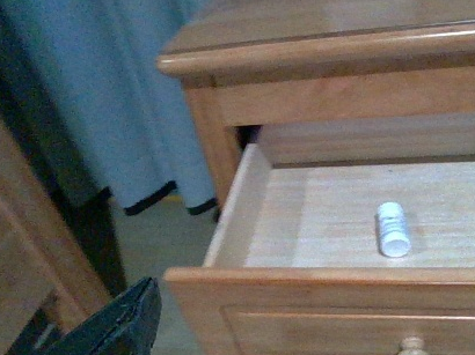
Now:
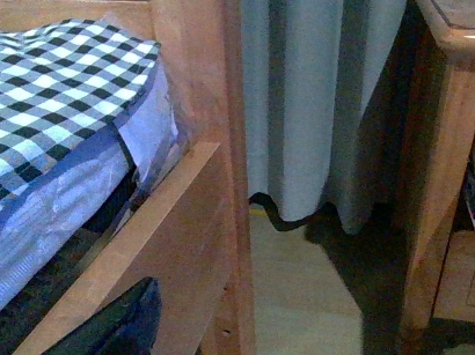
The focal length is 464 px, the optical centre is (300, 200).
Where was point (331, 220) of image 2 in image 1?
hidden
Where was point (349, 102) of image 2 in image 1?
hidden
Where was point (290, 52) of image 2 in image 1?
hidden
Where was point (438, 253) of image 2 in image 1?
out of view
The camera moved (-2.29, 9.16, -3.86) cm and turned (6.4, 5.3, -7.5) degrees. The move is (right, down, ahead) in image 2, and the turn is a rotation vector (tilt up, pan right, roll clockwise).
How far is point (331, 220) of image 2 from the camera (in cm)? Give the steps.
Same point in image 1: hidden, so can't triangulate
Depth ~ 101.1 cm
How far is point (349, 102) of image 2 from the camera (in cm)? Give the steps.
Same point in image 1: hidden, so can't triangulate
Depth ~ 84.2 cm
